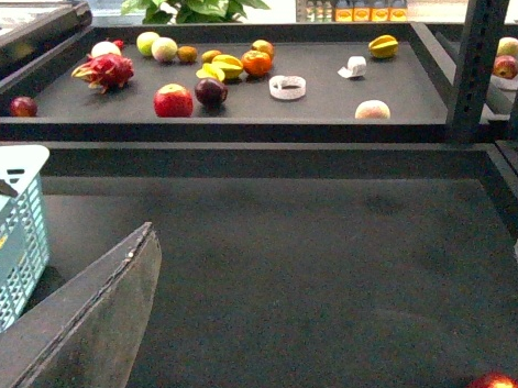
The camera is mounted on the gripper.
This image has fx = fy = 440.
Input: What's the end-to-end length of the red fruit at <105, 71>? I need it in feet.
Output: ~0.5 ft
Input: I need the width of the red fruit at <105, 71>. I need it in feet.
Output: ~0.3 ft
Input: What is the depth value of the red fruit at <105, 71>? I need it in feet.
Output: ~4.1 ft
